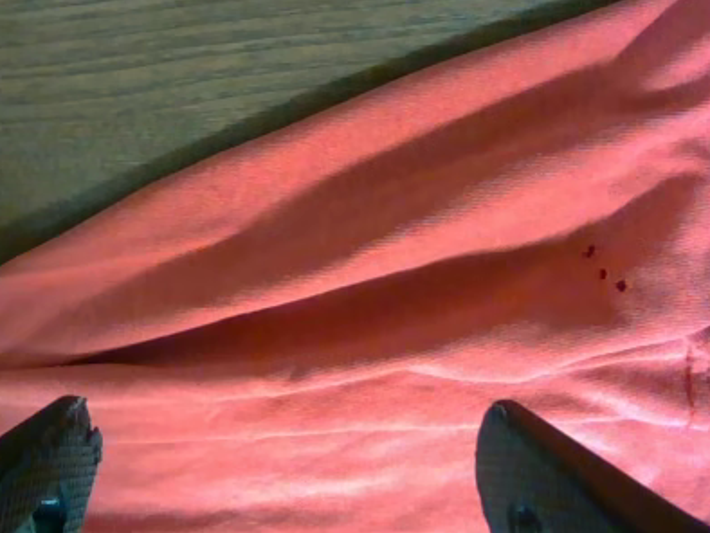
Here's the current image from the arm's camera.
1. Is the fabric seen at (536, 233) located at the right of the gripper, in this picture? True or false?
True.
